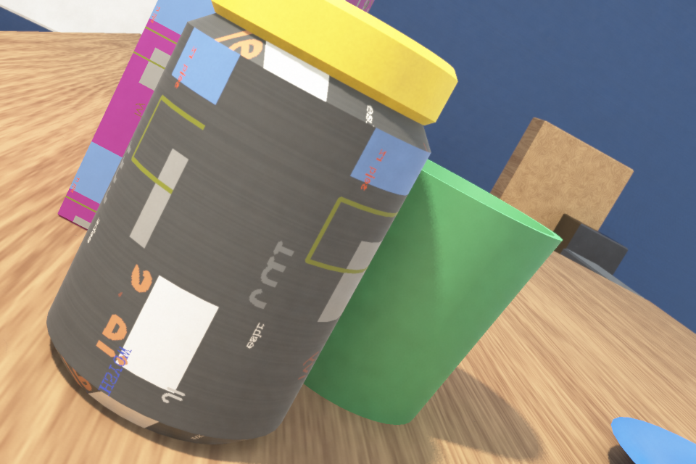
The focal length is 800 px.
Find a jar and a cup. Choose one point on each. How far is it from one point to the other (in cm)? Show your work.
Jar: pixel (245, 214), depth ~ 17.0 cm
Cup: pixel (428, 296), depth ~ 24.2 cm
Offset in the image plane ~ 5.2 cm
Depth offset = 24.2 - 17.0 = 7.2 cm
Total distance = sqrt(offset in the image plane**2 + depth offset**2) = sqrt(5.2**2 + 7.2**2) = 8.9 cm
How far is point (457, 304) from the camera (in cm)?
24.5
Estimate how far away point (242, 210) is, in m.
0.17
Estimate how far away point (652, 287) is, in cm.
354.0
